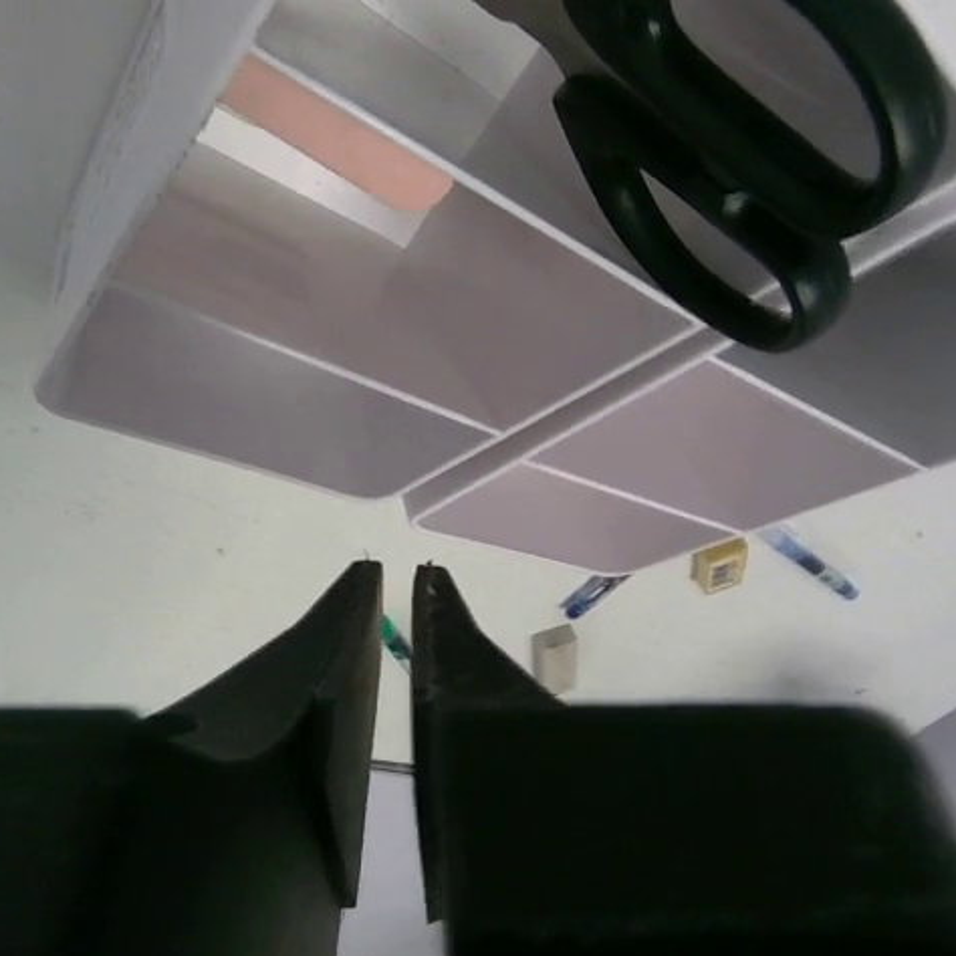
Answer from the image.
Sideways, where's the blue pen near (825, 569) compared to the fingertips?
Right: 23.5 centimetres.
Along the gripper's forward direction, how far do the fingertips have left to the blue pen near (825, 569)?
17.4 centimetres.
